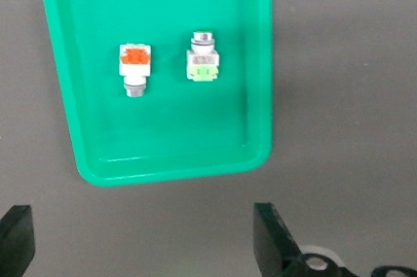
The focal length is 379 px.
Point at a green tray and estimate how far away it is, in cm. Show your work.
Position in the image: (60, 35)
Edges: (55, 60), (272, 38)
Size in pixels = sqrt((272 - 55)^2 + (60 - 38)^2) = 218 px
Actual size ≈ 26.6 cm
Distance from the camera = focal length * actual size / size in pixels = 379 * 26.6 / 218 = 46.2 cm
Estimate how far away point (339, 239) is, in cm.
60.6
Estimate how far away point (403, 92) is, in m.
0.527
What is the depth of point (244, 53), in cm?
49.2
